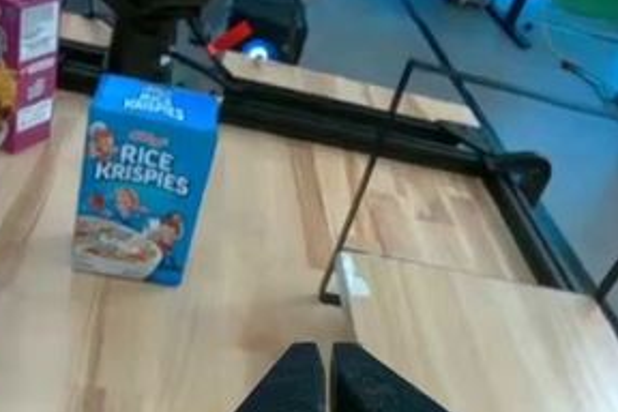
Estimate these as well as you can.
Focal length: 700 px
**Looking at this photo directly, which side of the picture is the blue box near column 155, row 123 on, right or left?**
Left

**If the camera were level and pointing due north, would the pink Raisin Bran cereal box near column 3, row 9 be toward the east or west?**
West

